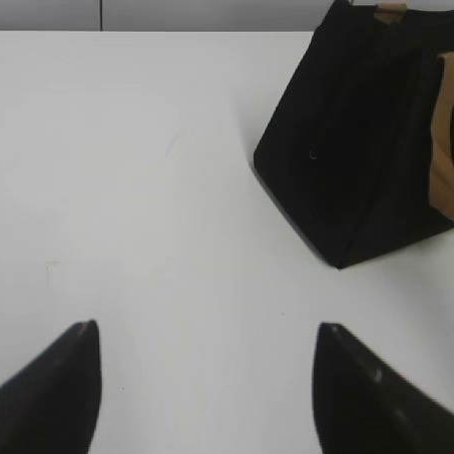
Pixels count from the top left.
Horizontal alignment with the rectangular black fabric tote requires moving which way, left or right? right
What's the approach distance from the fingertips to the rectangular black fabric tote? approximately 22.2 centimetres
